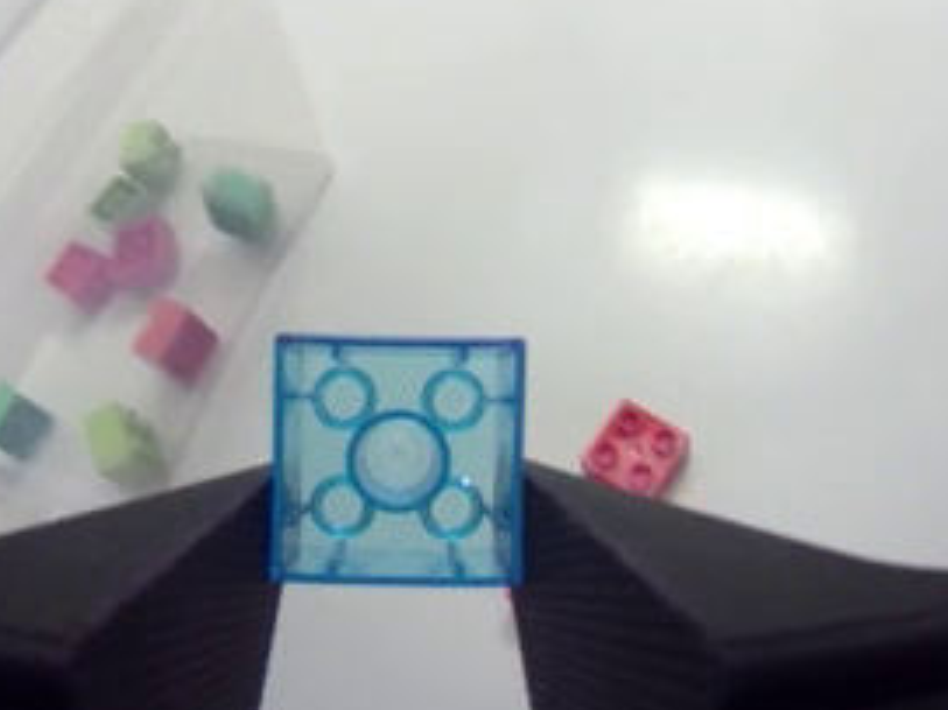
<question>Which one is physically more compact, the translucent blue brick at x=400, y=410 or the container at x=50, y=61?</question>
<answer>the translucent blue brick</answer>
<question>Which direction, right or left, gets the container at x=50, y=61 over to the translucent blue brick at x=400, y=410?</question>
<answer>right</answer>
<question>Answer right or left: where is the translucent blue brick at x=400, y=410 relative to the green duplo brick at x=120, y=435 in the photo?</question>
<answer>right</answer>
